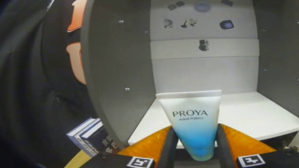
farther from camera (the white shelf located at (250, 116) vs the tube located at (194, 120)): The white shelf
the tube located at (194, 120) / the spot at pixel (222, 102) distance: 33 cm
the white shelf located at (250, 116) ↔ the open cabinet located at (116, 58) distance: 33 cm
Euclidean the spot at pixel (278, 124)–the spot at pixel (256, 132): 6 cm
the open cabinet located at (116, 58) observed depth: 27 cm
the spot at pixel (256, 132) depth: 22 cm
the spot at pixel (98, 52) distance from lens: 21 cm
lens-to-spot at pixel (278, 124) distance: 21 cm
